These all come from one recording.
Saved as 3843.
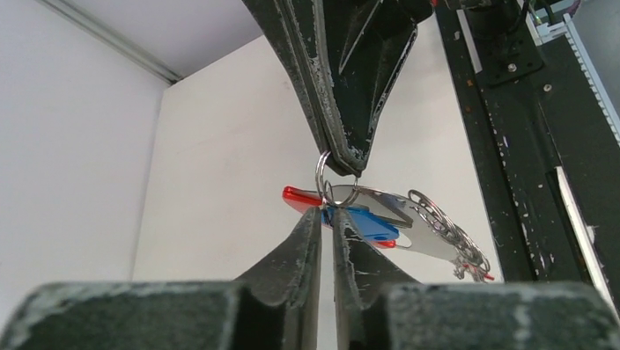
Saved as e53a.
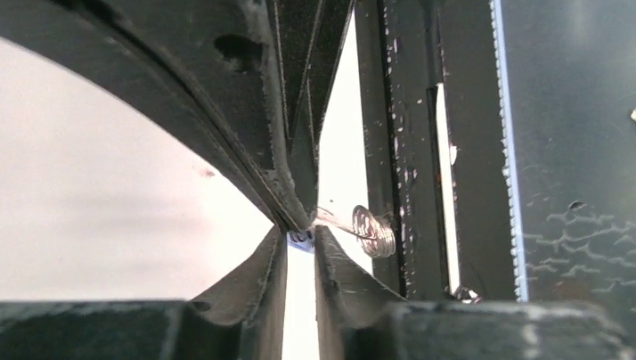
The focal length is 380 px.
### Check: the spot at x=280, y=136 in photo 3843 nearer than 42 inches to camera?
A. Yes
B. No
A. Yes

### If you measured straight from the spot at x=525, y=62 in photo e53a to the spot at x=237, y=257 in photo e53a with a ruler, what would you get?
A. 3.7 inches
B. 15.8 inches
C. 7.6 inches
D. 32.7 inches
B. 15.8 inches

